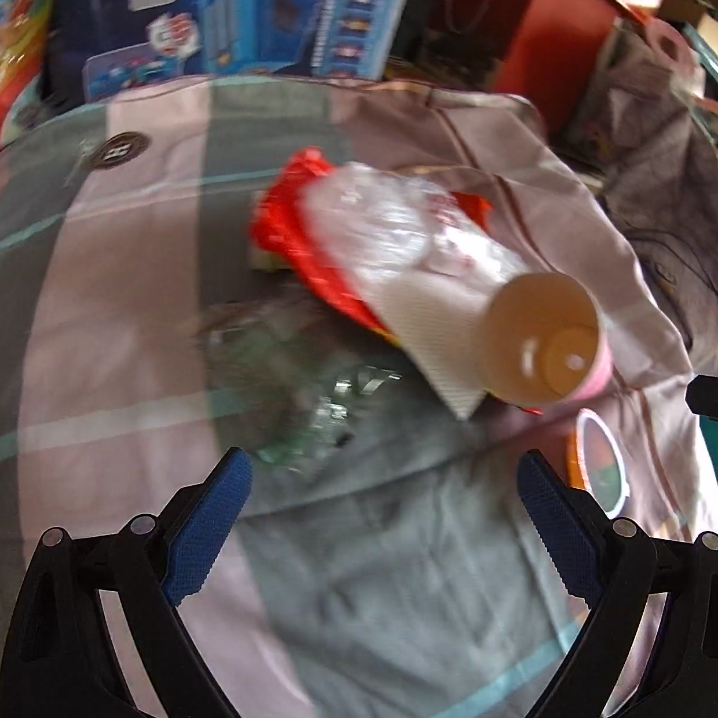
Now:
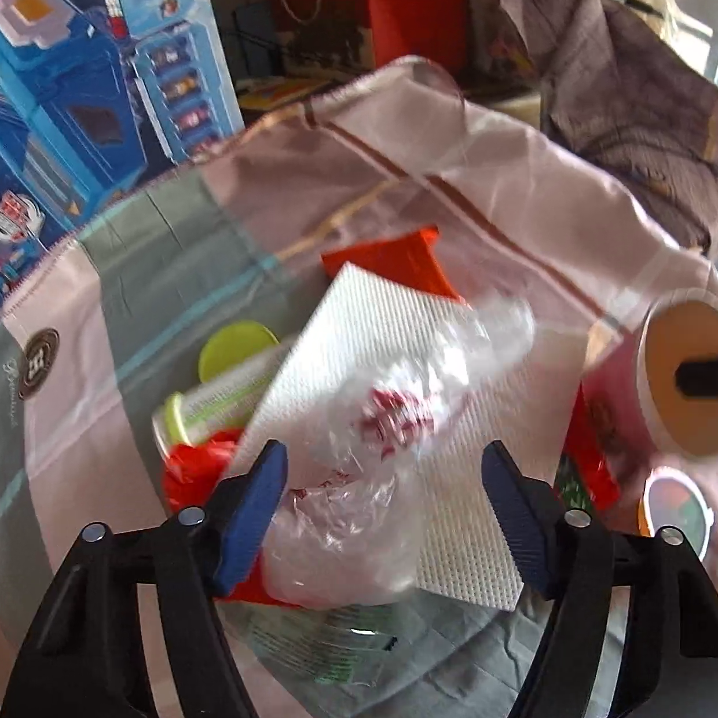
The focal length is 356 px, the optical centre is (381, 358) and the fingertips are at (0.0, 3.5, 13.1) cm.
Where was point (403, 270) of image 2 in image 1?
[461, 208]
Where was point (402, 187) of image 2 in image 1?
[474, 173]
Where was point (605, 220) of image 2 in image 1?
[609, 264]
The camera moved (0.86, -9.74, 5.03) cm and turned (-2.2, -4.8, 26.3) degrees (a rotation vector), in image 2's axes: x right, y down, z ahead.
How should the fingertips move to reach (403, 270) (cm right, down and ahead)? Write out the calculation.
In image 1: (461, 208)
Lens distortion: too large to triangulate
Depth ≈ 20.0 cm
Right of the camera = (x − centre x) × depth ÷ focal length = (403 − 381) × 20.0 ÷ 356 = 1.2 cm
Down from the camera = (y − centre y) × depth ÷ focal length = (270 − 358) × 20.0 ÷ 356 = -4.9 cm
Offset = (right, down, depth) − fingertips = (1.2, -4.9, 20.0) − (0.0, 3.5, 13.1) = (1.2, -8.4, 6.9) cm
Between the fingers? no
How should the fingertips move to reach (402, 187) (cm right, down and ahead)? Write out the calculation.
In image 1: (474, 173)
Lens distortion: too large to triangulate
Depth ≈ 26.8 cm
Right of the camera ≈ 1.7 cm
Down from the camera ≈ -14.0 cm
Offset = (right, down, depth) − fingertips = (1.7, -14.0, 26.8) − (0.0, 3.5, 13.1) = (1.7, -17.5, 13.7) cm
Between the fingers? no
